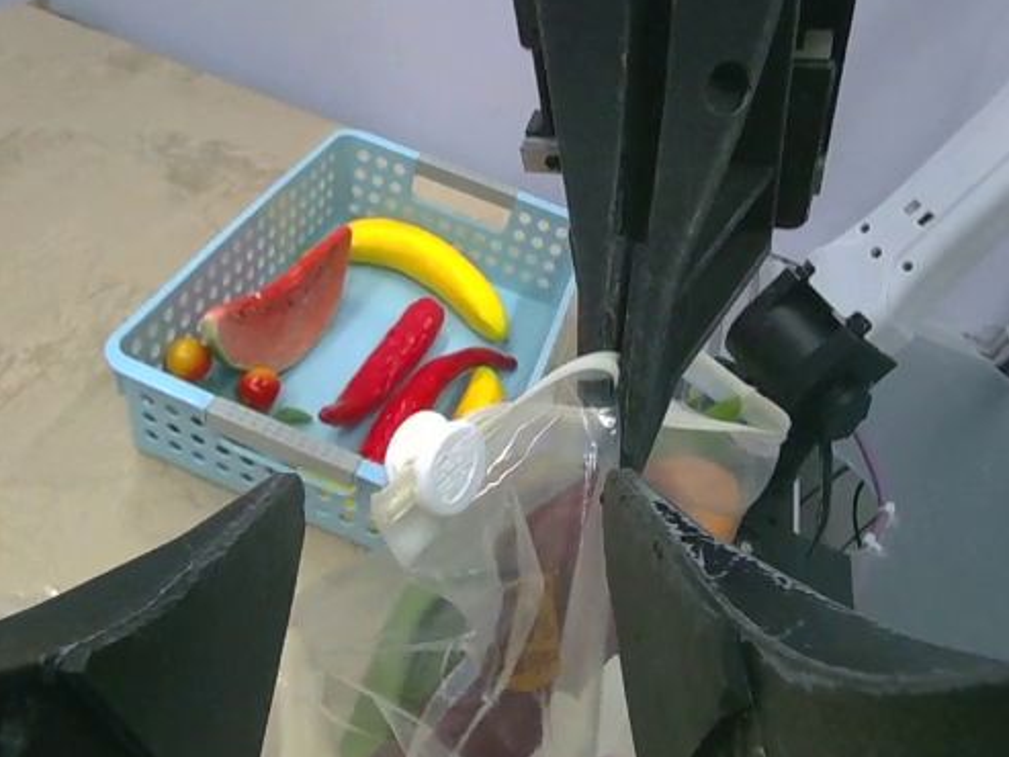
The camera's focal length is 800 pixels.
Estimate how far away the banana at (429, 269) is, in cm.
61.8
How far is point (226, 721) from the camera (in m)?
0.105
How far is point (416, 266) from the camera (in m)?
0.601
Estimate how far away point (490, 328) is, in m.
0.574
